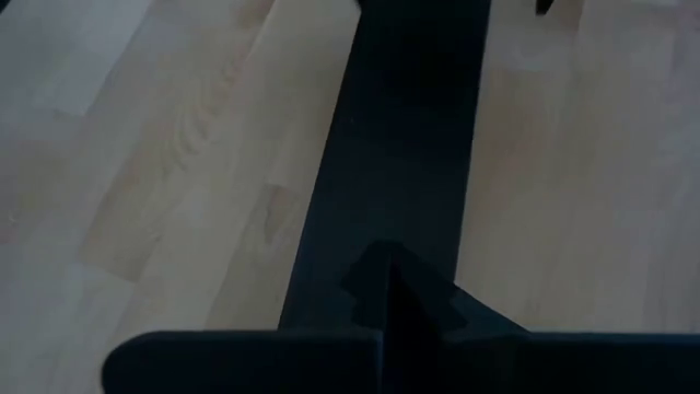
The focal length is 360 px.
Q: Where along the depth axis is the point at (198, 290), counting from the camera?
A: ~6.3 inches
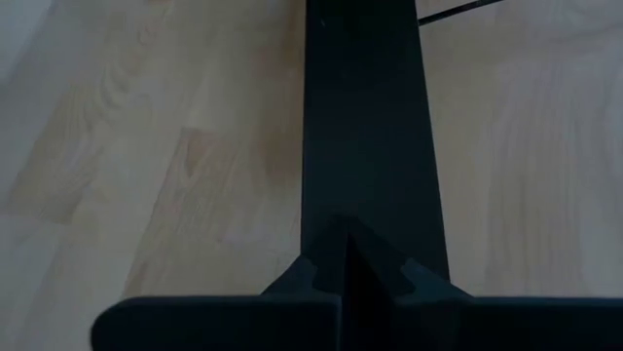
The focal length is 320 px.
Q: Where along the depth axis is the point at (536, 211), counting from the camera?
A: ~5.5 inches
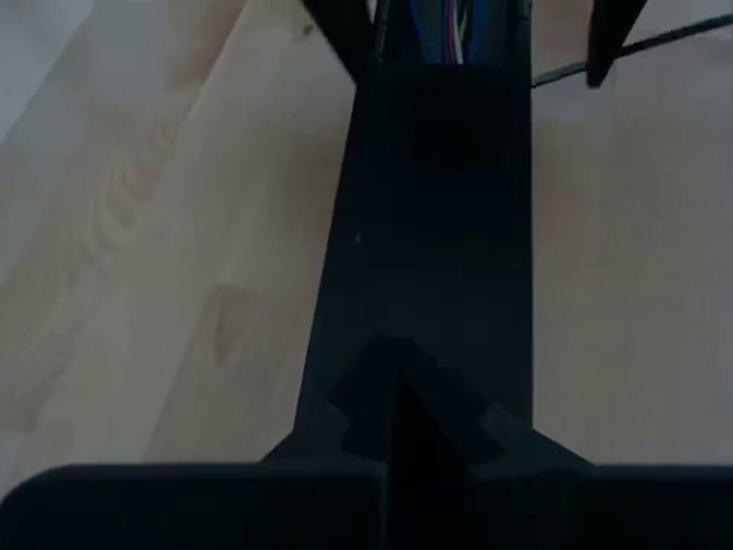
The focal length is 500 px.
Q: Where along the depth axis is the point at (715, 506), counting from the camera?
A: ~1.4 inches
